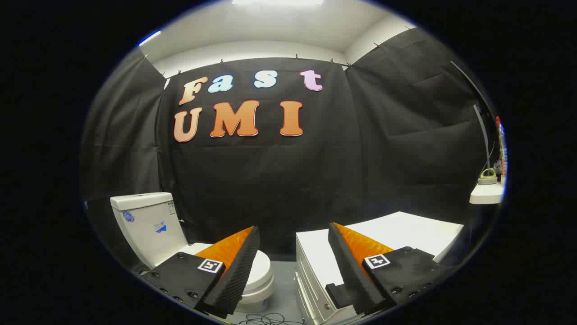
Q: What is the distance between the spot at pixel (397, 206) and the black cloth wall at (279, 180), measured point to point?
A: 94.2 cm
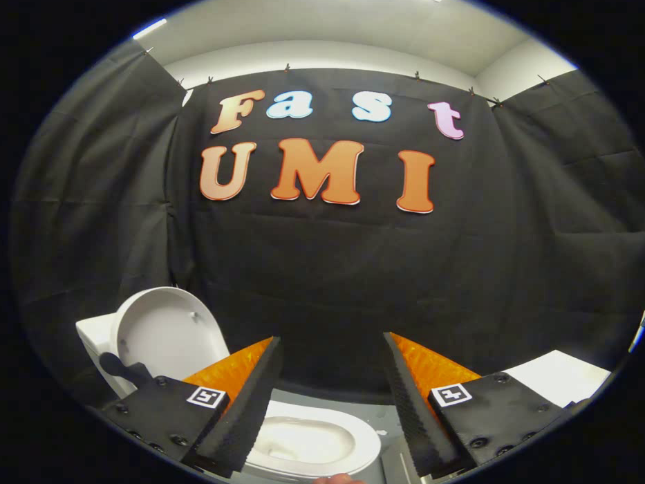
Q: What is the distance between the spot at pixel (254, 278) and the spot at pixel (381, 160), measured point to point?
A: 93.1 cm
